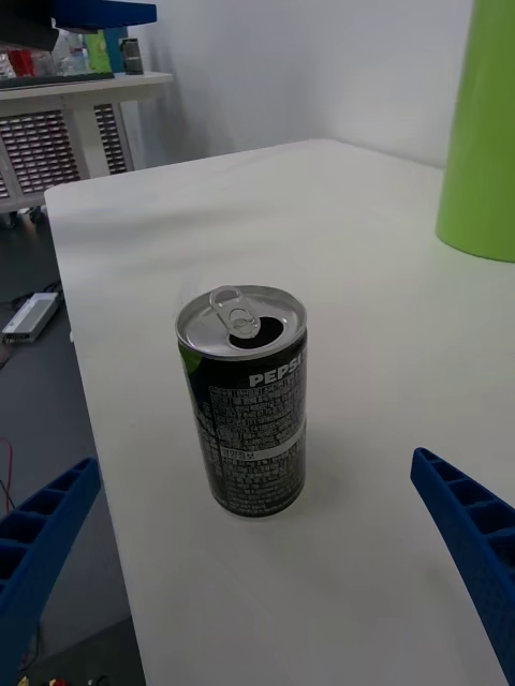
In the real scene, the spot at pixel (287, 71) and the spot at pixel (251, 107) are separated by 23.2 cm, point to point.
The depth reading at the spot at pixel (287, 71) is 99.5 cm.
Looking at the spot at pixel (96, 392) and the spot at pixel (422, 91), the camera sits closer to the spot at pixel (96, 392).
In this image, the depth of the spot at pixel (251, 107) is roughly 120.8 cm.
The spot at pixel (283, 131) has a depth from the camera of 109.5 cm.
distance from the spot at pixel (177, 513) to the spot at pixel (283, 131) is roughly 110.2 cm
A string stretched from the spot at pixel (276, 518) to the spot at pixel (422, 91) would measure 74.2 cm.
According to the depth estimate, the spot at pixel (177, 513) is 21.1 cm from the camera.
